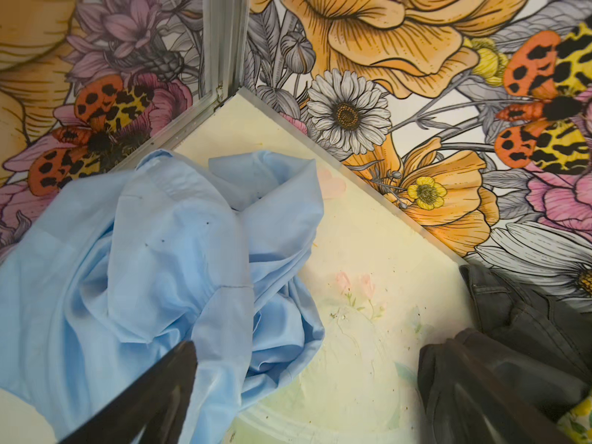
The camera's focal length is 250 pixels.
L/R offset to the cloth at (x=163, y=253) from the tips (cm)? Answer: 10.1 cm left
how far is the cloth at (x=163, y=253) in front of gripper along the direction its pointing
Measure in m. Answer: 0.077 m
